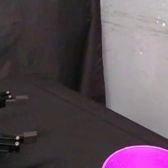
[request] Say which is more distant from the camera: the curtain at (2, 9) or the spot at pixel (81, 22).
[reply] The spot at pixel (81, 22)
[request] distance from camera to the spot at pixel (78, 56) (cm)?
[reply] Around 101.1 cm
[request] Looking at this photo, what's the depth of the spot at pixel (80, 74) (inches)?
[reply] Around 41.1 in
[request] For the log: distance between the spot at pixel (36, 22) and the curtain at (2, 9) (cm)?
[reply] Around 10.8 cm
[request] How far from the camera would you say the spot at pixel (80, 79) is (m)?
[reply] Around 1.051 m
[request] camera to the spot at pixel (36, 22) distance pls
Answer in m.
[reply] Around 0.869 m
